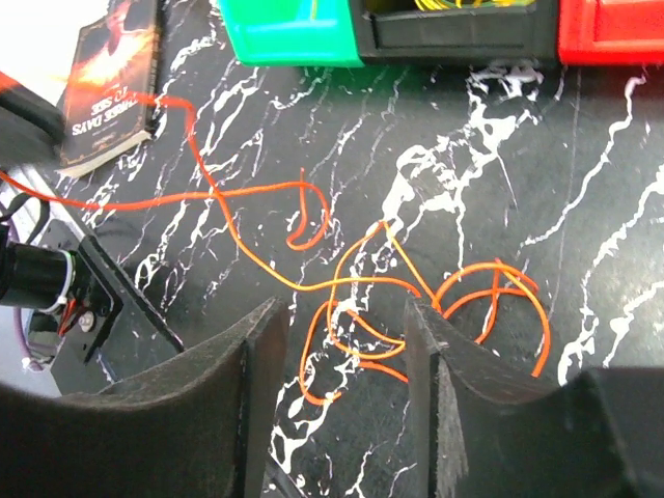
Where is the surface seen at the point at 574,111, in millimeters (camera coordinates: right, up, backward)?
(127, 72, -226)

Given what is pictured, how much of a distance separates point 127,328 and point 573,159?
15.20 inches

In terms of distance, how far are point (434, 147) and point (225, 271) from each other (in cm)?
18.5

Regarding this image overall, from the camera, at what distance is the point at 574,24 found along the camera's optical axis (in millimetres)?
193

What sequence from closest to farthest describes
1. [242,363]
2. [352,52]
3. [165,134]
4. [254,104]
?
[242,363] < [352,52] < [254,104] < [165,134]

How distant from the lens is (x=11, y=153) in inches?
5.54

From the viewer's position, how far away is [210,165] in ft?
1.321

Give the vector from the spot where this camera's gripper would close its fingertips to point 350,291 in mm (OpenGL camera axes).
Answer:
(8, -7, -133)

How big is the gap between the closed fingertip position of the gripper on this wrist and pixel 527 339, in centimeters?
11.5

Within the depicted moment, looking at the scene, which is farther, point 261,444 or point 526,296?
point 526,296

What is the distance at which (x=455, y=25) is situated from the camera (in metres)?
0.232

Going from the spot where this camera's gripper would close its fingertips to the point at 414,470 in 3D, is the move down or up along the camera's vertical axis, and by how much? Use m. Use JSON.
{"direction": "down", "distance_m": 0.097}

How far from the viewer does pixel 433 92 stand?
282 mm

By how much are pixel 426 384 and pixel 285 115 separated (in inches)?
11.64

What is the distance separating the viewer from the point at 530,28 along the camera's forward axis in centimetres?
20.8

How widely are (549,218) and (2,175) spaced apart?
0.671 metres

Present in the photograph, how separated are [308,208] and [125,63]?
1.154 feet

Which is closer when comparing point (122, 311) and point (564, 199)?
point (564, 199)

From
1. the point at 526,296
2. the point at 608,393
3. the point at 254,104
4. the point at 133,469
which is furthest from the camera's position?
the point at 254,104

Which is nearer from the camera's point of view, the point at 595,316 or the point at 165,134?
the point at 595,316

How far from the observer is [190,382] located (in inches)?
3.09

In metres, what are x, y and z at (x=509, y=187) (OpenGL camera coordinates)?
(0.096, 0.033, -0.237)

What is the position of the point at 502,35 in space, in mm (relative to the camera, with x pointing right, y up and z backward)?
(86, 107, -220)

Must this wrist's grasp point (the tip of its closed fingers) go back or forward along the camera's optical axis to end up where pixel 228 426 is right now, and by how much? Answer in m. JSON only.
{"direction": "back", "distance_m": 0.059}

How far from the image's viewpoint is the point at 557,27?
0.199 metres

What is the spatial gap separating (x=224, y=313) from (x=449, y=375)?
285 millimetres

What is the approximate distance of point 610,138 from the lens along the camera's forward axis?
21.2 centimetres
